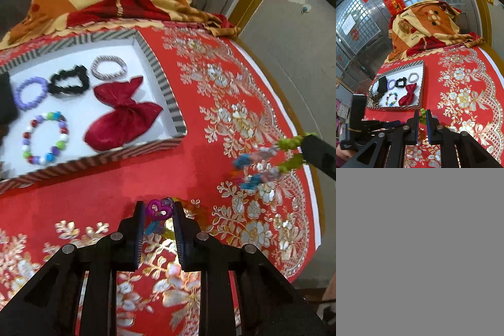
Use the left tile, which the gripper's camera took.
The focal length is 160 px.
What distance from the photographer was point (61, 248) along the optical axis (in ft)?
0.196

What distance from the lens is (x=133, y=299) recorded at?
12.7cm

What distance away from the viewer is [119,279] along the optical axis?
0.131 metres

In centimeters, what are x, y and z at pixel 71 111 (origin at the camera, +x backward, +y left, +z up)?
(-16.4, 11.9, 7.1)

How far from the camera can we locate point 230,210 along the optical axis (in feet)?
0.618

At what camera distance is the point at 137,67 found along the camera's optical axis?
0.212m

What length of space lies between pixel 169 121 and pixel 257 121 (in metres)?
0.185

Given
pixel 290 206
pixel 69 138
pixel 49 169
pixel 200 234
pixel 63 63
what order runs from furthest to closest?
pixel 290 206, pixel 63 63, pixel 69 138, pixel 49 169, pixel 200 234

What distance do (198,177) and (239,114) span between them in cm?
14.6

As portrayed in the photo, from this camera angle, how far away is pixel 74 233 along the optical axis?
0.132 meters

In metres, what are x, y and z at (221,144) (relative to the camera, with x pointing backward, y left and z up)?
(-0.214, -0.075, 0.033)

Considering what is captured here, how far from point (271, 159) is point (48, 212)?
331 millimetres

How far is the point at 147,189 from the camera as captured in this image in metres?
0.167

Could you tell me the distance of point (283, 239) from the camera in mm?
202

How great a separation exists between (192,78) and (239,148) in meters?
0.140

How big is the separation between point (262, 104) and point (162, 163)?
268mm

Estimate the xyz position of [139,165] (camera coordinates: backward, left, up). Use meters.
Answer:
(-0.173, 0.030, 0.003)

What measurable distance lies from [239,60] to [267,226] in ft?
1.299

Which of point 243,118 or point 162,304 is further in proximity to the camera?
point 243,118

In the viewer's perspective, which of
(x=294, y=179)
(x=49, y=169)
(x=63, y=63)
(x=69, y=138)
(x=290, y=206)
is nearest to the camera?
(x=49, y=169)

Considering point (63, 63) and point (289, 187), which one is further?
point (289, 187)

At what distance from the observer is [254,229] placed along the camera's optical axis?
190 mm
